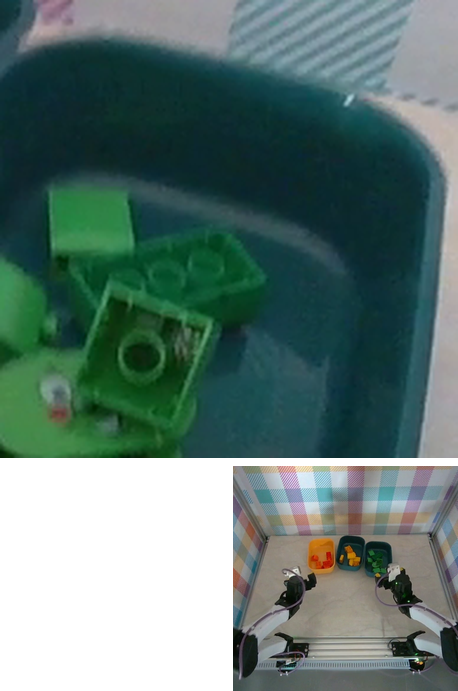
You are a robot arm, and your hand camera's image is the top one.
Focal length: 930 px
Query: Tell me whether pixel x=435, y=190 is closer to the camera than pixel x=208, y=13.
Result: yes
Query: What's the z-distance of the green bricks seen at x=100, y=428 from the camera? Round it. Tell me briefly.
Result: The green bricks seen at x=100, y=428 sits about 10 in away.
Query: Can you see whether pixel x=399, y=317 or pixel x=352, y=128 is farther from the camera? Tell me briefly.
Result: The more distant is pixel x=352, y=128.
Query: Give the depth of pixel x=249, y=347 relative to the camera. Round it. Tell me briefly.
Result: I'd say 13 in.
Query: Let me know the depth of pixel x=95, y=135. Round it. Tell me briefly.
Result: Looks like 15 in.
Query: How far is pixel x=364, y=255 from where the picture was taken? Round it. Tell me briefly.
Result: Around 14 in.
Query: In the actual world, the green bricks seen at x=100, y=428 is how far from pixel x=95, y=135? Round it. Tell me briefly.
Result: About 6 in apart.
